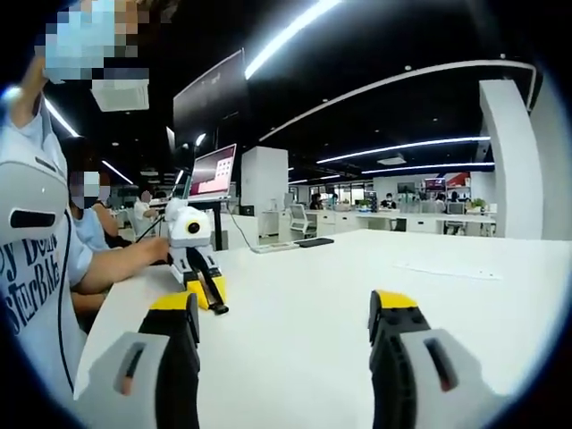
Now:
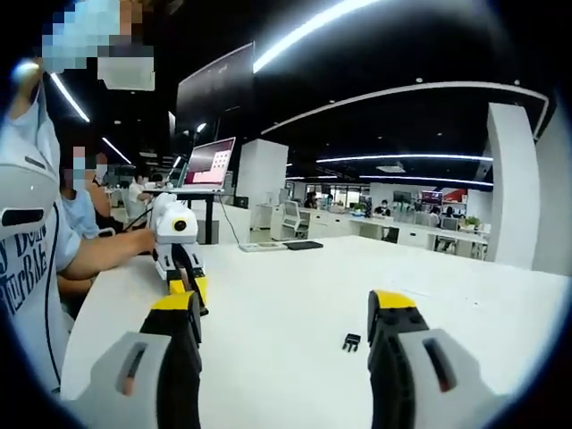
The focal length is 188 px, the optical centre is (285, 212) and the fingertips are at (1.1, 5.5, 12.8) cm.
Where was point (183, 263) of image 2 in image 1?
[199, 265]
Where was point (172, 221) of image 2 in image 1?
[186, 223]
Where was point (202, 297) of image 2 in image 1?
[221, 295]
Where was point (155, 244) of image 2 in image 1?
[170, 248]
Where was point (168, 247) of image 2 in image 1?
[183, 250]
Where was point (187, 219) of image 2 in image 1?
[200, 221]
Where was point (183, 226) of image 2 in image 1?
[197, 228]
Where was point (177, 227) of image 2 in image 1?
[191, 229]
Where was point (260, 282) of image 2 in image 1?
[276, 278]
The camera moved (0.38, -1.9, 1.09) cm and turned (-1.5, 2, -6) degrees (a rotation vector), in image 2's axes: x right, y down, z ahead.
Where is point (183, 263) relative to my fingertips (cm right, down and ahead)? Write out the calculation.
In image 1: (199, 265)
Lens distortion: too large to triangulate
Estimated depth ≈ 28.0 cm
Right of the camera ≈ -17.4 cm
Down from the camera ≈ 8.7 cm
From the fingertips = (right, down, depth) - fingertips = (-17.4, 8.7, 28.0) - (1.1, 5.5, 12.8) = (-18.5, 3.2, 15.2) cm
Between the fingers? no
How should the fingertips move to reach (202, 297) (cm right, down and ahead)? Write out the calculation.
In image 1: (221, 295)
Lens distortion: too large to triangulate
Estimated depth ≈ 23.6 cm
Right of the camera ≈ -12.1 cm
Down from the camera ≈ 12.4 cm
From the fingertips = (right, down, depth) - fingertips = (-12.1, 12.4, 23.6) - (1.1, 5.5, 12.8) = (-13.2, 6.9, 10.8) cm
Between the fingers? no
